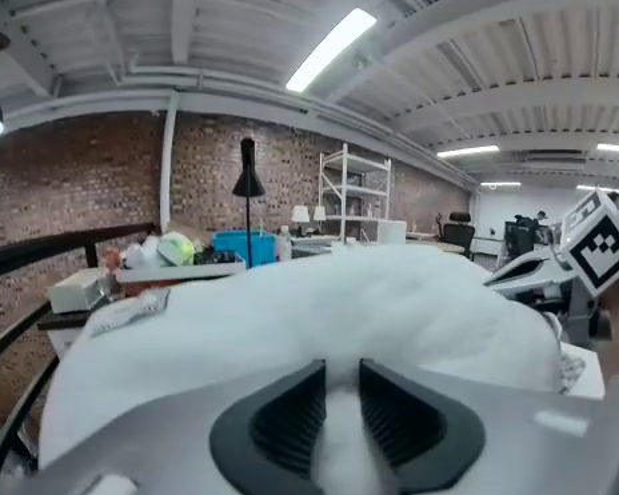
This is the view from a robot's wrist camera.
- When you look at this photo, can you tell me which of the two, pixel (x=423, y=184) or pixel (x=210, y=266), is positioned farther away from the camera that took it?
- pixel (x=423, y=184)
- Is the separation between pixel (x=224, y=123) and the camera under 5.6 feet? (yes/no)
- no
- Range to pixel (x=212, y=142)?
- around 7.9 feet
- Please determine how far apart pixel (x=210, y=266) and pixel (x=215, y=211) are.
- around 7.4 feet
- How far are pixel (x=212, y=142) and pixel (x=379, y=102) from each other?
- around 8.5 feet
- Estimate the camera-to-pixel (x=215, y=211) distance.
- around 8.4 feet
